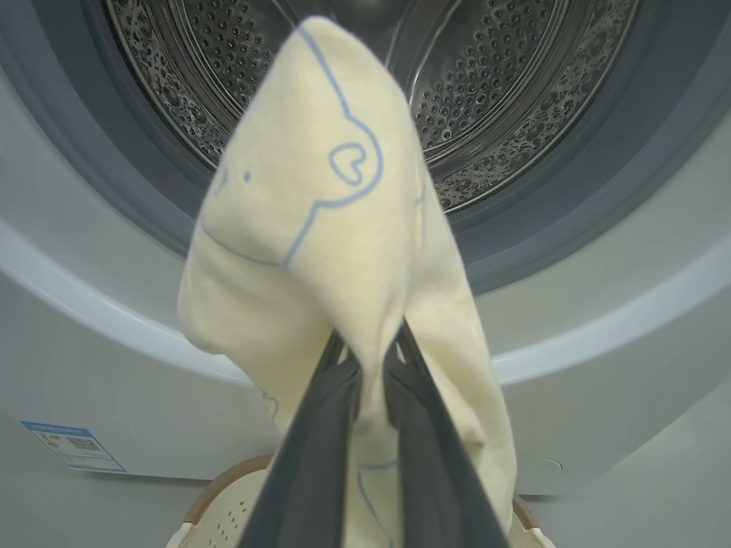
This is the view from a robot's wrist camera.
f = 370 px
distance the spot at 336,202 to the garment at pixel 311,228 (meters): 0.01
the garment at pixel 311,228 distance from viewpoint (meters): 0.09
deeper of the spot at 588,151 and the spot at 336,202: spot at 588,151
